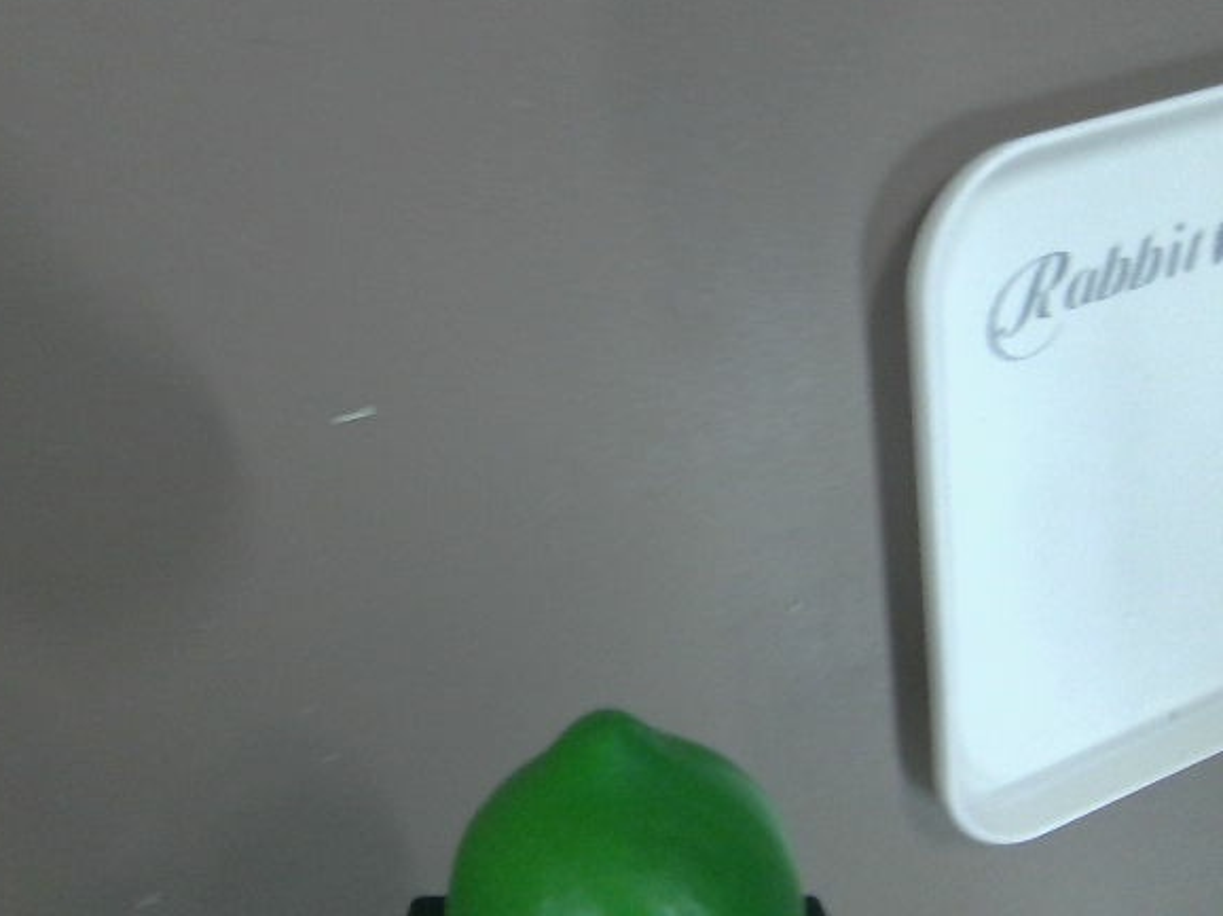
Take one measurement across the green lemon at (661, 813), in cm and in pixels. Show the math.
Physical size ≈ 4.2 cm
Edge pixels: (479, 813), (771, 813)
Apparent size = 771 - 479 = 292 px
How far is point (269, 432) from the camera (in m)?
0.219
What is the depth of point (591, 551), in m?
0.253
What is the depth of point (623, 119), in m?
0.224
